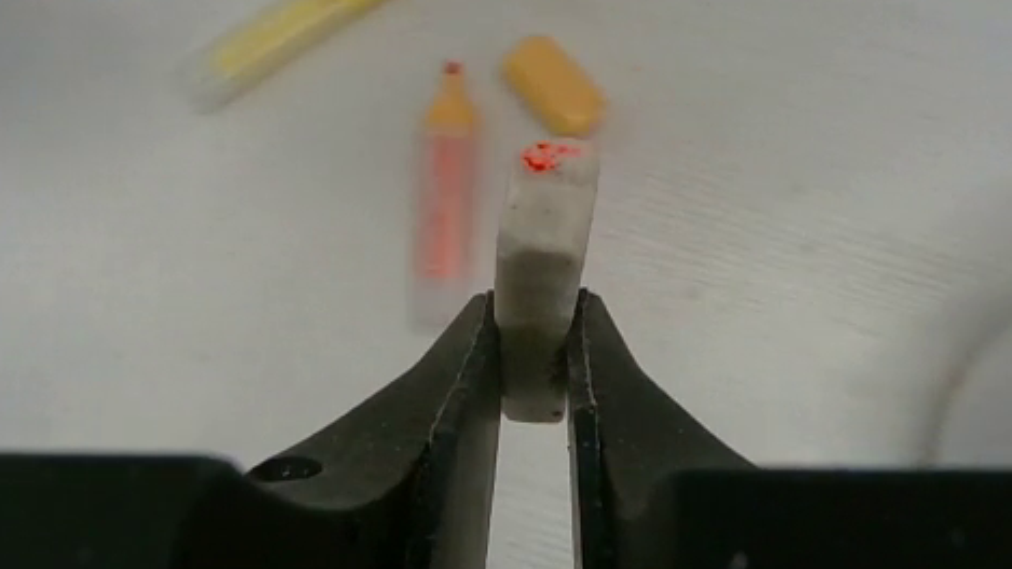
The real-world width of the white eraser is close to 1.2 cm.
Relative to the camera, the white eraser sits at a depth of 11.2 cm.
